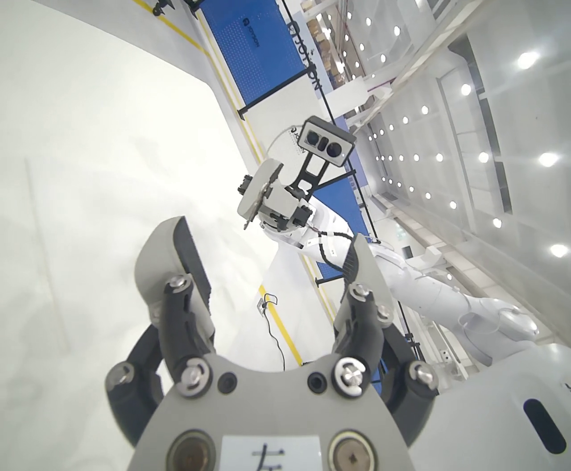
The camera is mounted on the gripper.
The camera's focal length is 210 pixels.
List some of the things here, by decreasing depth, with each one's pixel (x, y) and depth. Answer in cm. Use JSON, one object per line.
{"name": "blue perforated panel", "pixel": [339, 196], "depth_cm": 306.5}
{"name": "blue perforated panel", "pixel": [253, 38], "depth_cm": 248.0}

